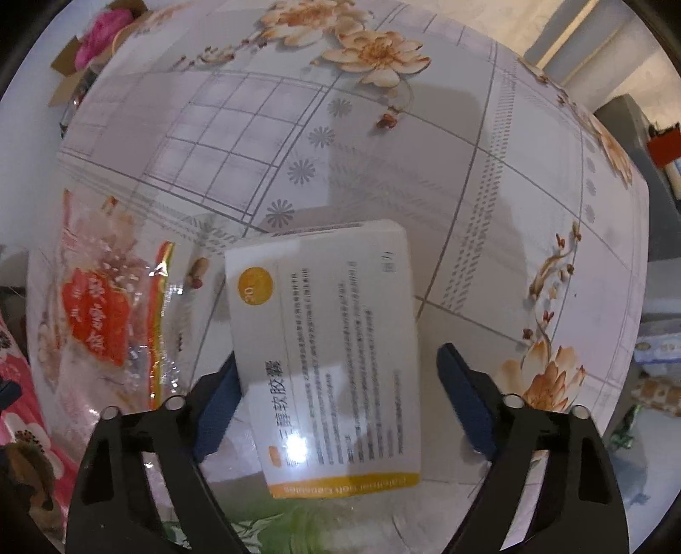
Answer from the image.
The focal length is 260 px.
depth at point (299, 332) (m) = 0.085
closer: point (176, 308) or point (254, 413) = point (254, 413)
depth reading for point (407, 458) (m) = 0.087
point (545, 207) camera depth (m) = 0.123
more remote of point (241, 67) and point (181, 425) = point (241, 67)
